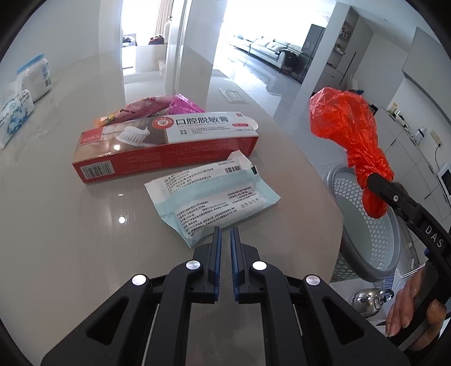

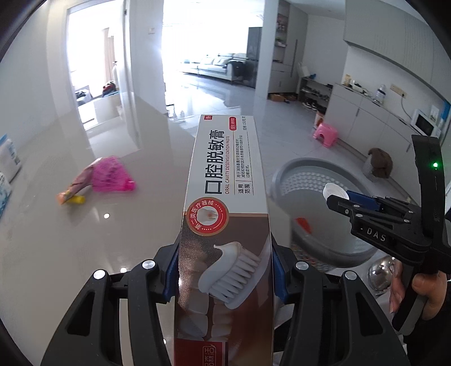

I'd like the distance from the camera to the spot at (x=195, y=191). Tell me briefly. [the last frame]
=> About 106 mm from the camera.
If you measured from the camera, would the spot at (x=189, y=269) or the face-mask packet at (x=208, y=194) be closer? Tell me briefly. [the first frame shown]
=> The spot at (x=189, y=269), I think.
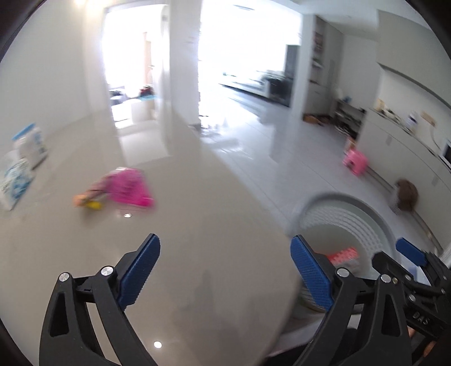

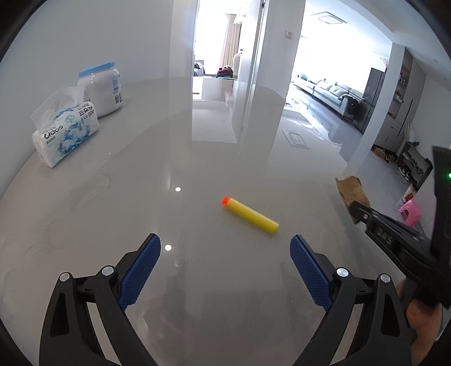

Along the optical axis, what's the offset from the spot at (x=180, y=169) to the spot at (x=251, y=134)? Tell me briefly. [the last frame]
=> Around 100 mm deeper.
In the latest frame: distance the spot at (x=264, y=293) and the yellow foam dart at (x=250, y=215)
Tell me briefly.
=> 86 mm
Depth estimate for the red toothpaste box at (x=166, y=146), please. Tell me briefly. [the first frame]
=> Close to 158 mm.
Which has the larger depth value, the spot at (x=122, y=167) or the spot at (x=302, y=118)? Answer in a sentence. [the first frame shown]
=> The spot at (x=302, y=118) is further away.
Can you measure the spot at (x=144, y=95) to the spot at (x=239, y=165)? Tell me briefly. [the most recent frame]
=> Best guess: 505 mm.
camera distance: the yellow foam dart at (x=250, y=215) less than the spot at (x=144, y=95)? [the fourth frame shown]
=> Yes
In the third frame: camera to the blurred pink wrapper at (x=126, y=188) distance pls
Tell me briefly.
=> 234 mm, roughly.
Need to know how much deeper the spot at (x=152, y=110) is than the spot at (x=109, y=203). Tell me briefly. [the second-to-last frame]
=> Around 413 mm, I think.
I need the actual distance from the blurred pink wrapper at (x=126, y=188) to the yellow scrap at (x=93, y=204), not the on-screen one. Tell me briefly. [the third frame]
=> Close to 77 mm.
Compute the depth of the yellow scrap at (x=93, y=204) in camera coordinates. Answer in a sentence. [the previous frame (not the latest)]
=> It's roughly 229 mm from the lens.
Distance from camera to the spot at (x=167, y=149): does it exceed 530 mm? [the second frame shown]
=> No
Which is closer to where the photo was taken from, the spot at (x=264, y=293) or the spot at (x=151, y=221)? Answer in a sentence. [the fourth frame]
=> That's the spot at (x=264, y=293).
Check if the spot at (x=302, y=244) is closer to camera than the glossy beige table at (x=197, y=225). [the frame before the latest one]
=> Yes
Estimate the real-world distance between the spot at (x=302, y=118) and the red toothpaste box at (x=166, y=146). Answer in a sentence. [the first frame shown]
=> It comes to 2425 mm.
